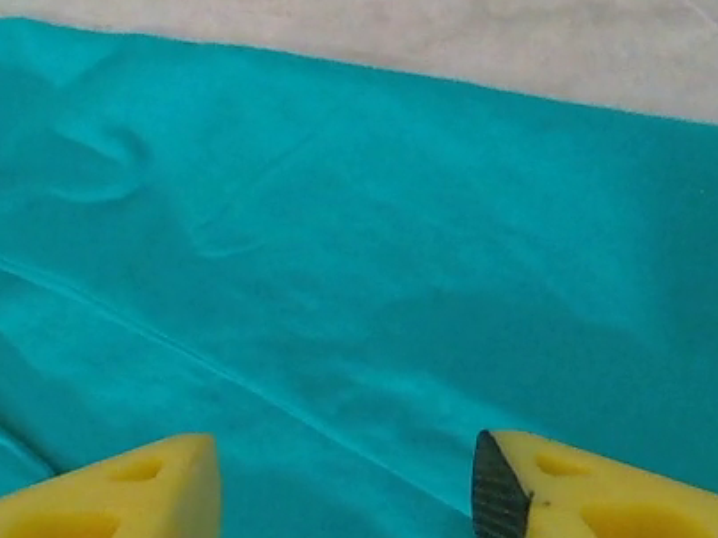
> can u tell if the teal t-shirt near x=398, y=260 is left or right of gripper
Right.
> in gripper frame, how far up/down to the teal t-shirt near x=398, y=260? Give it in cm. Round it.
Down: 2 cm.
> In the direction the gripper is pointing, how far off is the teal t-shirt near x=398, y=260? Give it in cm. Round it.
9 cm.
